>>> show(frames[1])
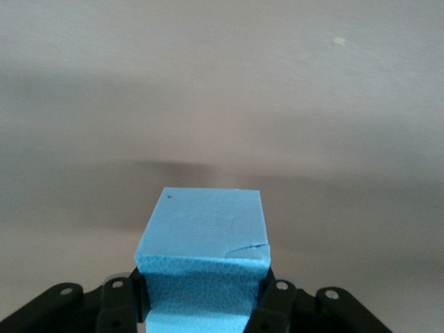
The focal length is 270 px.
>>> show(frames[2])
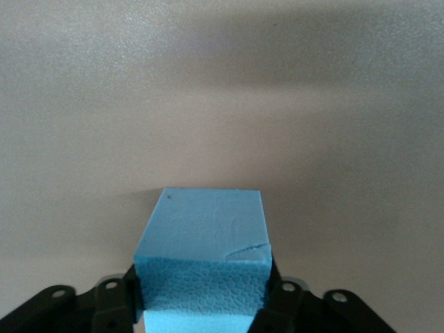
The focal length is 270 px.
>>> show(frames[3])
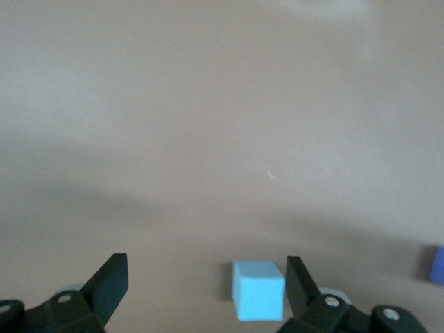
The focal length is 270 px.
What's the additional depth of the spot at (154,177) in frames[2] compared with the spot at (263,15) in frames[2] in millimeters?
35
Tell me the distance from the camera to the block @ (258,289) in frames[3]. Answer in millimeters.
349
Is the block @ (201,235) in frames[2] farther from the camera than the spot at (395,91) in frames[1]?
no
